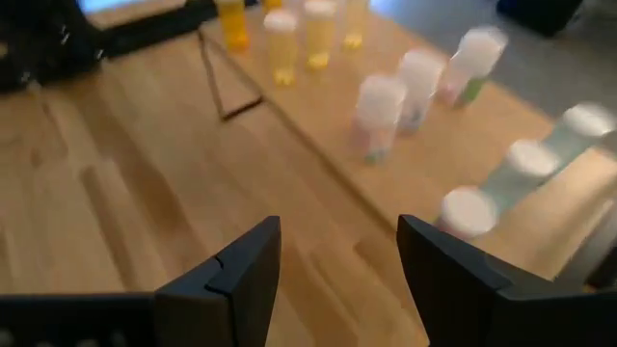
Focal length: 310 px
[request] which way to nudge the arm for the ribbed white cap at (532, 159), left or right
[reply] right
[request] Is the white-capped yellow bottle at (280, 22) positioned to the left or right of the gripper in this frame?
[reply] left
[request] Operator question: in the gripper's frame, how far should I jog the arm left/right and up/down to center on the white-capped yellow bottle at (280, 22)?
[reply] 3.9 cm left; 8.2 cm up
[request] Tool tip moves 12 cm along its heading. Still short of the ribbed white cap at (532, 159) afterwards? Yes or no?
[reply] no
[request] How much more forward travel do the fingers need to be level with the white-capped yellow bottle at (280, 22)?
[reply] 18.6 cm
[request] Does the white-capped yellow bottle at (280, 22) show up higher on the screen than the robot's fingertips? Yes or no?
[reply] yes
